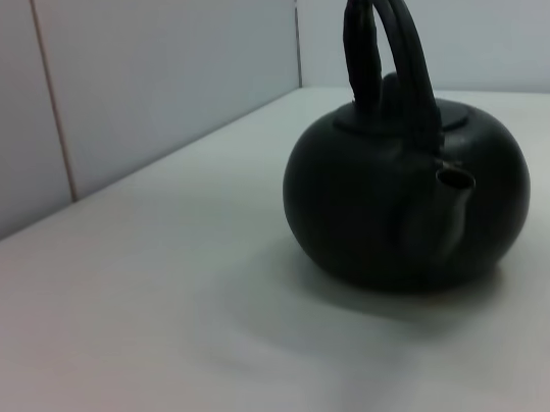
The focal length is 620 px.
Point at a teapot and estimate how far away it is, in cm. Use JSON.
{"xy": [409, 201], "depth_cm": 28.8}
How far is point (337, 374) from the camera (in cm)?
27.9
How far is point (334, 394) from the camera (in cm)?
26.7
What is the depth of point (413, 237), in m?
0.291
